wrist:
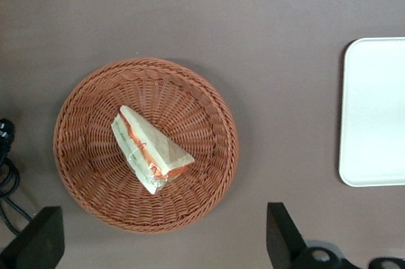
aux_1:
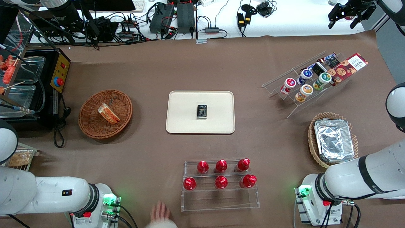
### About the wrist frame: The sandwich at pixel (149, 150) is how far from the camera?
50.6 centimeters

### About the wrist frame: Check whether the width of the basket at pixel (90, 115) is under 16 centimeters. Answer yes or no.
no

